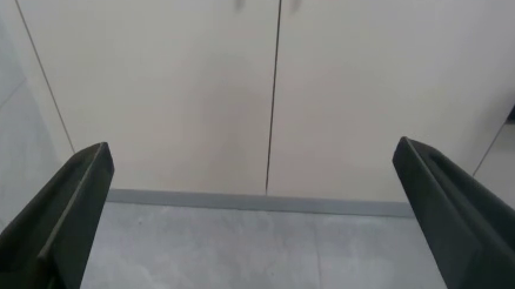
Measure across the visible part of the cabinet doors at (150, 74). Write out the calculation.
Real span ≈ 40.7 cm
Opposite edges: (46, 74), (273, 74)
Span in the image = 273 − 46 = 227 px
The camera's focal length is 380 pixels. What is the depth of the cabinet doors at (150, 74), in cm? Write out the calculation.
Distance from the camera = focal length × real span / span in the image = 380 × 40.7 / 227 = 68.1 cm
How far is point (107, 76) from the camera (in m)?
0.68
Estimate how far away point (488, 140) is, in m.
0.70
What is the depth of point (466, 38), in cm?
56.9
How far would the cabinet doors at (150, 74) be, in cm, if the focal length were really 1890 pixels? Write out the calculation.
Distance from the camera = focal length × real span / span in the image = 1890 × 40.7 / 227 = 338.9 cm
